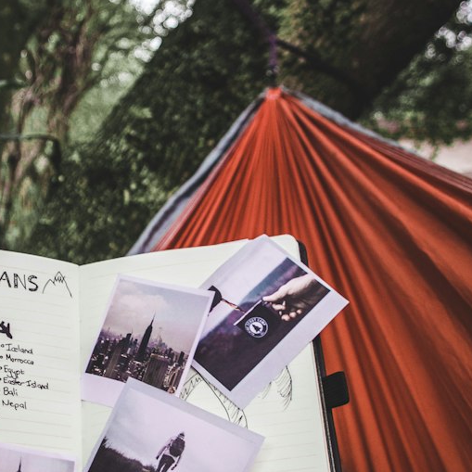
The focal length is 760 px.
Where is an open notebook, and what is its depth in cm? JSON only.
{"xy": [32, 432], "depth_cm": 37.8}
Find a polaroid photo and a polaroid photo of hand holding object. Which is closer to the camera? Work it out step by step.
Polaroid photo: at (170, 466), depth ≈ 37.0 cm
Polaroid photo of hand holding object: at (260, 318), depth ≈ 41.3 cm
Comparison: 37.0 < 41.3
Closer to the camera: polaroid photo
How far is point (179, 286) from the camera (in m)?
0.433
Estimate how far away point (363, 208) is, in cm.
56.0
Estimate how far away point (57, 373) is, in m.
0.399
